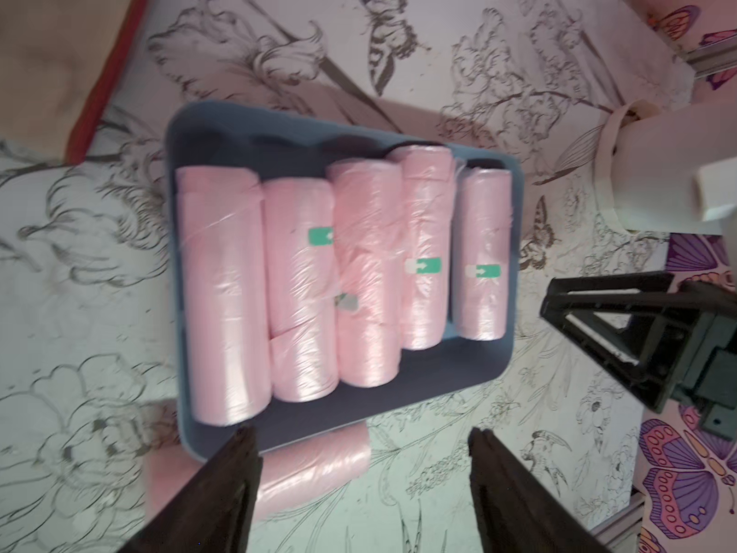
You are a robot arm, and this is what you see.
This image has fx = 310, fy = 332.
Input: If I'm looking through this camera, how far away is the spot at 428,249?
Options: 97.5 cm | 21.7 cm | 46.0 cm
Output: 21.7 cm
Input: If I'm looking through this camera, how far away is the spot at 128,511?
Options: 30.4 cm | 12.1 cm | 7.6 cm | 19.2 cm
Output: 19.2 cm
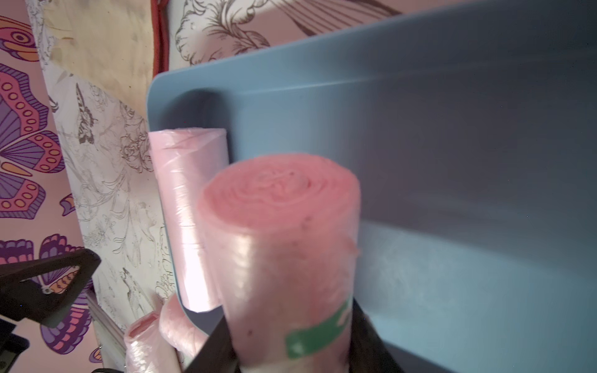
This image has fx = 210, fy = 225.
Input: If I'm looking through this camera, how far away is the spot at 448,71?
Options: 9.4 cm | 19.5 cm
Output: 9.4 cm
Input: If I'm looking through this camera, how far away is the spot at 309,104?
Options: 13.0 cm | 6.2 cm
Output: 13.0 cm
